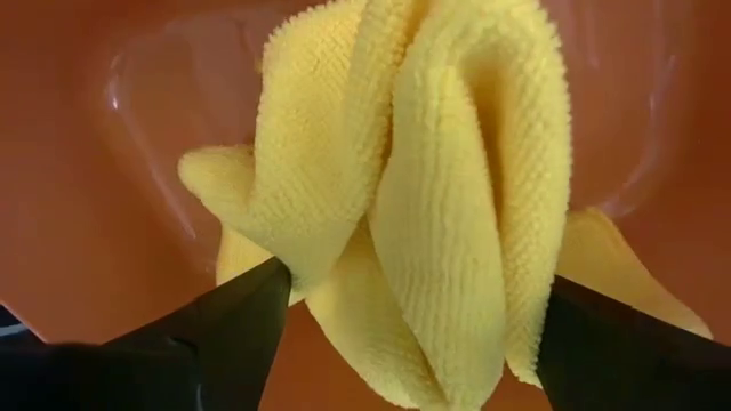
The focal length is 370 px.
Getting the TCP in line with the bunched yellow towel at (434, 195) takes 0.003 meters to the right and 0.033 meters up.
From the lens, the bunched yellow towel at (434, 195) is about 0.072 meters away.
